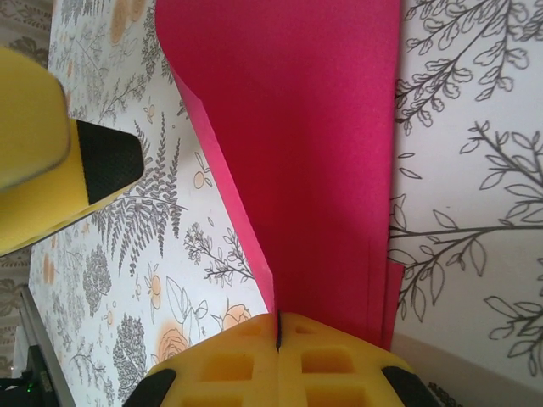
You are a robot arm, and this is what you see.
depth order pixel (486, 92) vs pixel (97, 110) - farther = pixel (97, 110)
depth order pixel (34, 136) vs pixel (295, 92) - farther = pixel (295, 92)
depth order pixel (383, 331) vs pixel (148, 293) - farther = pixel (148, 293)
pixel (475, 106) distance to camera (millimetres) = 68
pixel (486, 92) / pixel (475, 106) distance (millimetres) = 3
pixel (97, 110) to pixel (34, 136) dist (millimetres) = 273
